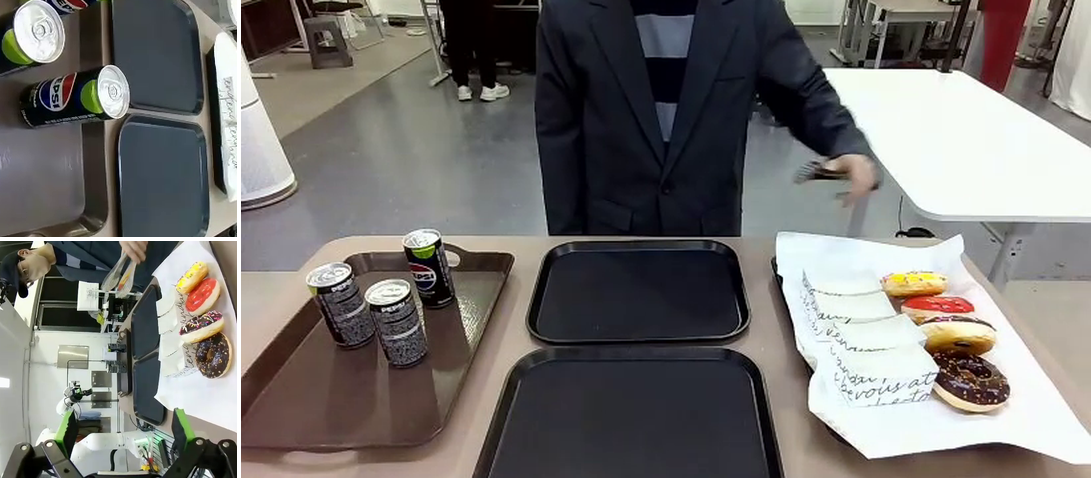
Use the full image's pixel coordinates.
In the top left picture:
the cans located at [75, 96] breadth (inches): 1.8
